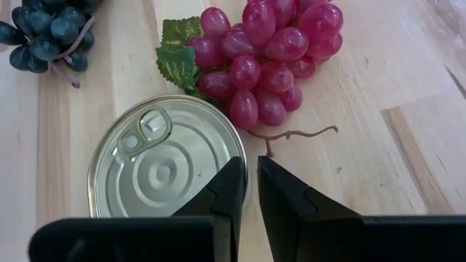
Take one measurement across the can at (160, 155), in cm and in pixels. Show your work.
Actual size: about 8.1 cm
Opposite edges: (90, 163), (243, 147)
Apparent size = sqrt((243 - 90)^2 + (163 - 147)^2) = 154 px
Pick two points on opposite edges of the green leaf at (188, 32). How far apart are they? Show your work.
Actual size: about 2.4 cm
Opposite edges: (163, 36), (202, 31)
Apparent size = sqrt((202 - 163)^2 + (36 - 31)^2) = 39 px
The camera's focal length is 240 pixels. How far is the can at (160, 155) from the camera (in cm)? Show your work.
Distance from the camera = focal length * actual size / apparent size = 240 * 8.1 / 154 = 12.6 cm
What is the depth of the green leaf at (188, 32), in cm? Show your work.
Distance from the camera = focal length * actual size / apparent size = 240 * 2.4 / 39 = 14.8 cm
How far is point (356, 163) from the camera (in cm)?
13.8
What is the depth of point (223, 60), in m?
0.136
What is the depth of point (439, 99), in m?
0.137
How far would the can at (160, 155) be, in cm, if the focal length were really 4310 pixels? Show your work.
Distance from the camera = focal length * actual size / apparent size = 4310 * 8.1 / 154 = 226.7 cm
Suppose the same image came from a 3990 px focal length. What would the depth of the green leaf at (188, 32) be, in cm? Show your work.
Distance from the camera = focal length * actual size / apparent size = 3990 * 2.4 / 39 = 245.5 cm
